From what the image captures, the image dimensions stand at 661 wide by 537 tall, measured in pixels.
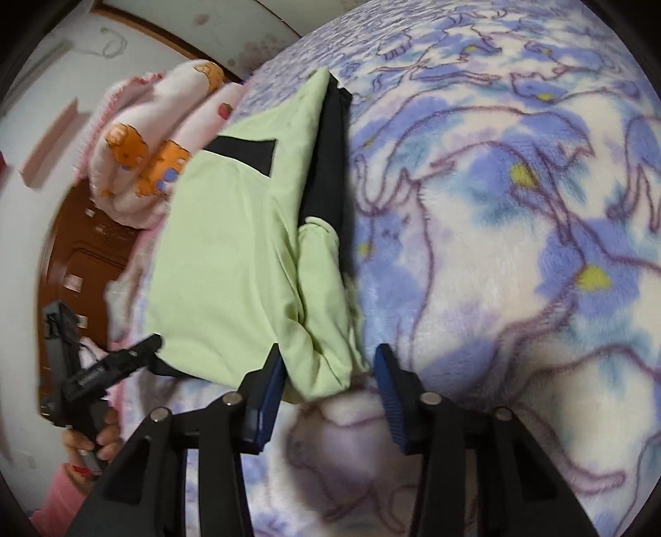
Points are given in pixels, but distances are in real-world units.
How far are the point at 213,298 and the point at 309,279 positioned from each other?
0.339ft

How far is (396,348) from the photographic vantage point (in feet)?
0.364

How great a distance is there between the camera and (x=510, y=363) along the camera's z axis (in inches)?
3.04

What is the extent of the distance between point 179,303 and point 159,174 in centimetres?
62.6

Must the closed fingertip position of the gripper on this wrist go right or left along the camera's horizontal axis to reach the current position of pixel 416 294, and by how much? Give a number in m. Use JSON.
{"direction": "right", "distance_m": 0.039}

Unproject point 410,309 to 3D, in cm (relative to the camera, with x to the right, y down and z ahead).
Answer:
(3.7, 1.2, 11.3)

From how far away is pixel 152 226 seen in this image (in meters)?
0.787

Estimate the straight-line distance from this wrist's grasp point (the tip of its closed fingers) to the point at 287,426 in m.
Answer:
0.057

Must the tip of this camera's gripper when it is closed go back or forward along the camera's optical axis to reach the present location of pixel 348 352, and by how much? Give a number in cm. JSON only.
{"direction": "back", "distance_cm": 2.1}

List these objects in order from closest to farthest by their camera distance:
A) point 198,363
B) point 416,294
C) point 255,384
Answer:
1. point 255,384
2. point 416,294
3. point 198,363

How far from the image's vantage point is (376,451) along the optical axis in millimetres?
98

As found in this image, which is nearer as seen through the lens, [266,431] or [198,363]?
[266,431]

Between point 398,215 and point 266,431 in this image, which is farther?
point 398,215

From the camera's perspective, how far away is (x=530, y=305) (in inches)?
3.10

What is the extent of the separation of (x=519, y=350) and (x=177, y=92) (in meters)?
0.981

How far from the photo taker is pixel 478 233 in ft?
0.333

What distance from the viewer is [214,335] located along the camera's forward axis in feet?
0.579

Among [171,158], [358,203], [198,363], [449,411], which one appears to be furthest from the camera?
[171,158]

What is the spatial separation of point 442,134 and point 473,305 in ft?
0.359

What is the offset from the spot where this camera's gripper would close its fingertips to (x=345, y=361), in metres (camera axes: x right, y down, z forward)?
(0.005, -0.003, -0.024)

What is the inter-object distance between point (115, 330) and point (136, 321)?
0.352m

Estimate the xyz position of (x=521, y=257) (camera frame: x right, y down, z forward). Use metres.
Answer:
(0.081, -0.011, 0.086)

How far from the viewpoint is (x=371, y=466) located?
0.096 m

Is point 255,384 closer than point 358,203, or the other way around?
point 255,384

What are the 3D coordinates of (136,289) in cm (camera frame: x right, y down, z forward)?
(-58.8, 1.9, 59.9)

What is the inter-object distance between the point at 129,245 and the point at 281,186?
1.126m

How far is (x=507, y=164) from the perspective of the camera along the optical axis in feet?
0.320
